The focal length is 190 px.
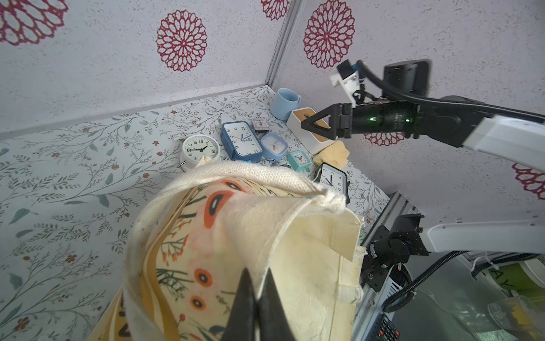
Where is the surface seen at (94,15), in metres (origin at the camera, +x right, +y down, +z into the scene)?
(-0.361, -0.315, 0.417)

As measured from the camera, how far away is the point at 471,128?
0.290 m

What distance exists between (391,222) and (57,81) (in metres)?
0.999

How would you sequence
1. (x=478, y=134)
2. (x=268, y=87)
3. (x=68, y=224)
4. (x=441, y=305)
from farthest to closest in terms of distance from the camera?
(x=268, y=87) > (x=441, y=305) > (x=68, y=224) > (x=478, y=134)

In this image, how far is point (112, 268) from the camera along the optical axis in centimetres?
35.1

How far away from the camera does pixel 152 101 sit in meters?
0.626

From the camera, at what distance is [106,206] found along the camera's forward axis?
16.11 inches

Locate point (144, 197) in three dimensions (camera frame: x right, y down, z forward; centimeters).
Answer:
(-26.7, 6.2, 44.2)

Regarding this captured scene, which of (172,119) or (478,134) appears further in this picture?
(172,119)

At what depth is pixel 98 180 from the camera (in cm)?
43.5

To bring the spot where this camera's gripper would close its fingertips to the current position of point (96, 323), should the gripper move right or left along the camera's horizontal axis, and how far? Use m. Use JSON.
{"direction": "left", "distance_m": 0.259}

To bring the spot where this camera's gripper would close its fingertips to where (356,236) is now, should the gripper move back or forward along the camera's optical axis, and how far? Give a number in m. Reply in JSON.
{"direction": "forward", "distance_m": 0.088}

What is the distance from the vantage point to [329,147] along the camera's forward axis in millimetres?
722

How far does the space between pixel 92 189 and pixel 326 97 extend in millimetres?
827

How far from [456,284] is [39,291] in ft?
3.232

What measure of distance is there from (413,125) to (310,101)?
57.1 centimetres

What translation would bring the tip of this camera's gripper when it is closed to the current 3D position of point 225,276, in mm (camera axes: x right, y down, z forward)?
(-18, 4, 7)

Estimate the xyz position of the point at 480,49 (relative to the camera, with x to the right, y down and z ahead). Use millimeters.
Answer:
(557, -281, 479)

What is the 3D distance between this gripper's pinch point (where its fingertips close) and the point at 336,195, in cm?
7.6

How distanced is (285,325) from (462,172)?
81.5cm

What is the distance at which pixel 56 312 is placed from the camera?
0.299 m

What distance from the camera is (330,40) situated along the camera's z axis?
0.716 meters

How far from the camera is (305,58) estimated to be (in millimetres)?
811

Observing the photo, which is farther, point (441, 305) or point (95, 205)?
point (441, 305)

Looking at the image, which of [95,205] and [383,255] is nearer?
[95,205]

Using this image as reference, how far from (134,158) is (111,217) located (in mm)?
152

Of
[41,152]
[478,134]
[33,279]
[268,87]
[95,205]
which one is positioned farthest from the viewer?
[268,87]
